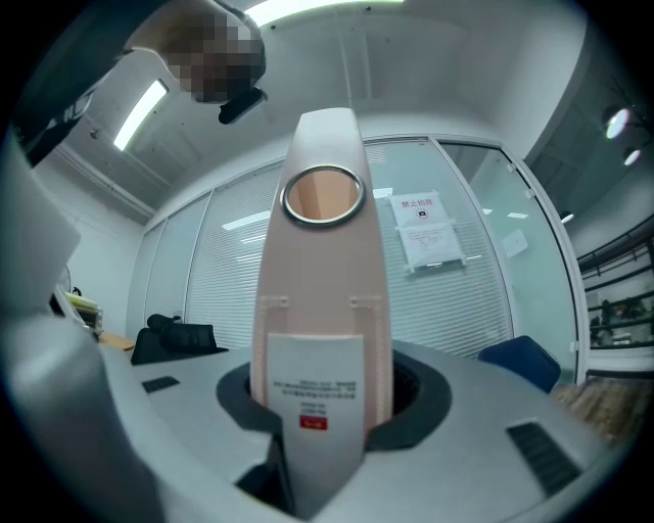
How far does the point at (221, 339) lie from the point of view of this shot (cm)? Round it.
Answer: About 79 centimetres.
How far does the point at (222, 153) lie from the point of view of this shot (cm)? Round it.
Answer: About 164 centimetres.
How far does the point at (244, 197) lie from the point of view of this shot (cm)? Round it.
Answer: About 117 centimetres.
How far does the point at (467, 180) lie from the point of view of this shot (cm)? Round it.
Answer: About 88 centimetres.
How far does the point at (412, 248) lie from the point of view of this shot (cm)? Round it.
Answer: About 74 centimetres.
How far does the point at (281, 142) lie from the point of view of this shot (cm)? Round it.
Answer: About 134 centimetres.
